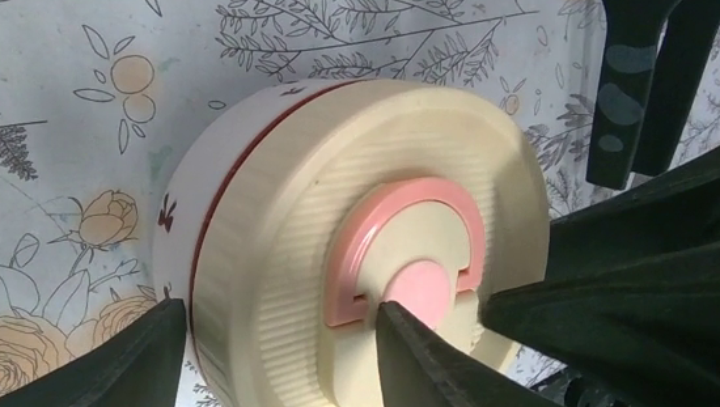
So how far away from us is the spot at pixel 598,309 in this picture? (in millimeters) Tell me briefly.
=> About 165 mm from the camera.
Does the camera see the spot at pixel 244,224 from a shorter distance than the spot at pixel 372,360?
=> Yes
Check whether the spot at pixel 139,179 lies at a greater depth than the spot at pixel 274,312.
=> Yes
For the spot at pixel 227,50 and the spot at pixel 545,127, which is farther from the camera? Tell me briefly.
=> The spot at pixel 545,127 is the more distant one.
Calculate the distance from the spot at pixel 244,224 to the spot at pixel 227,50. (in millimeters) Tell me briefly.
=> About 75 mm, straight-line.
